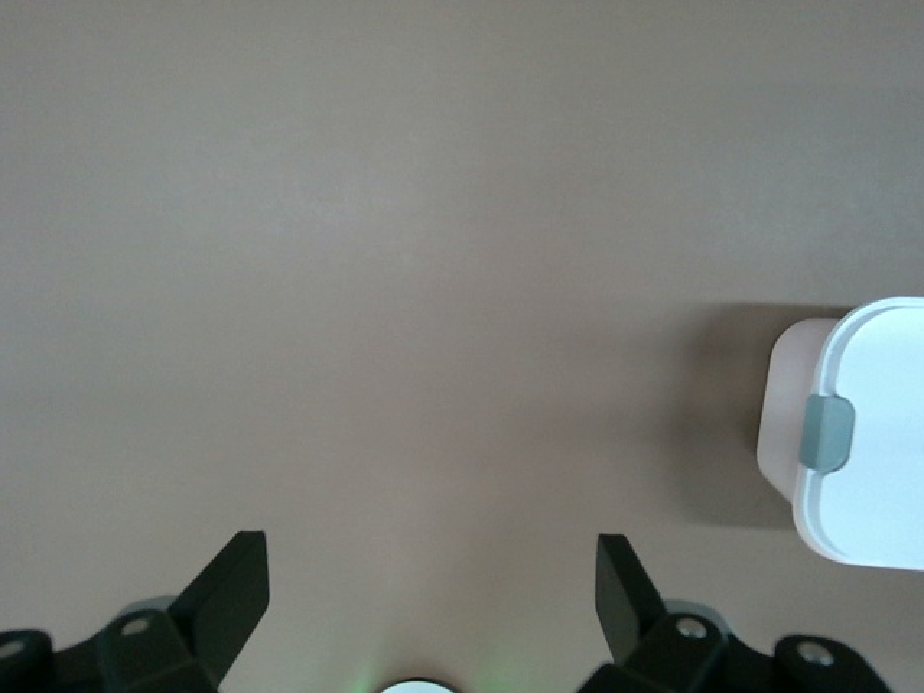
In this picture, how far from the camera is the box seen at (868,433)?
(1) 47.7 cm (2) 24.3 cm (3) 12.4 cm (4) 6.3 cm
(1)
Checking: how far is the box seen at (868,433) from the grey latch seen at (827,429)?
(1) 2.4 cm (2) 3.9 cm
(2)
